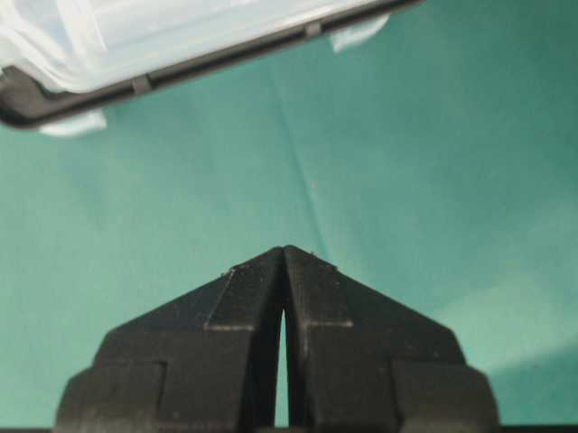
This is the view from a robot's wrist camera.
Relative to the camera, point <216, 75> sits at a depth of 29.5 cm.
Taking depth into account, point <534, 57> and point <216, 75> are 16.4 cm apart.
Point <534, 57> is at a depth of 30.3 cm.
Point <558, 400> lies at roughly 32.0 cm from the camera.
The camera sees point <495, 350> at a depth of 31.5 cm.
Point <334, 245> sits 30.5 cm from the camera.
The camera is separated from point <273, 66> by 29.6 cm.
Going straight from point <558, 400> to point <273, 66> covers 23.6 cm.
